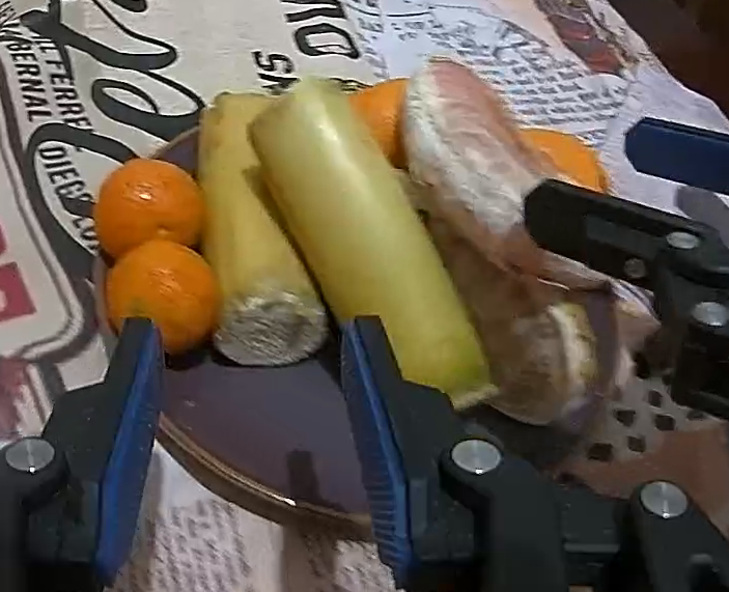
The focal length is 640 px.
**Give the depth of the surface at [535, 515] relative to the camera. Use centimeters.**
7.6 cm

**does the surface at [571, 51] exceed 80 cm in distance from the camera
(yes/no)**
No

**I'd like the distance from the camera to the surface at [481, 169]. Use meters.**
0.182 m

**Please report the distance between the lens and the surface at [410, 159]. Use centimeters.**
20.1 cm

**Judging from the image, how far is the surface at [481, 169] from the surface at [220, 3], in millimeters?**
235 mm

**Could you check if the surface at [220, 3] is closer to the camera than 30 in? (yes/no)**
Yes

